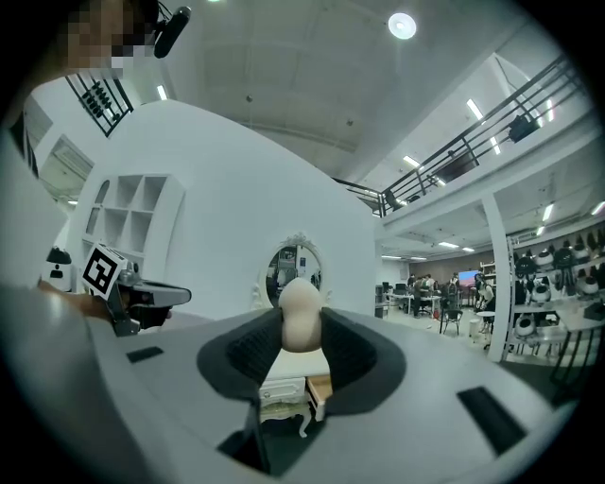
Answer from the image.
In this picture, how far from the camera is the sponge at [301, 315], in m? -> 0.106 m
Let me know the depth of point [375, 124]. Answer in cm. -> 312.3 cm
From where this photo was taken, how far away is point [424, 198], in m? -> 2.262 m
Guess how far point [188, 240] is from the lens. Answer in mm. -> 980 mm
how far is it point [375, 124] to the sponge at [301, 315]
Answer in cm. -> 498.8 cm
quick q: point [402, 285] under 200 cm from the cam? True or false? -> false
